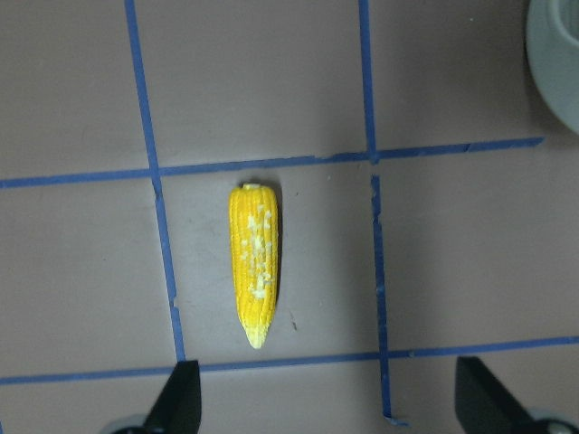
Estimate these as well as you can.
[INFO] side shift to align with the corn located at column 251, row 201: 5.3 cm to the left
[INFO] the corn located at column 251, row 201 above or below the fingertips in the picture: above
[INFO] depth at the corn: 42.7 cm
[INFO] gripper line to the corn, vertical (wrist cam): 4.7 cm up
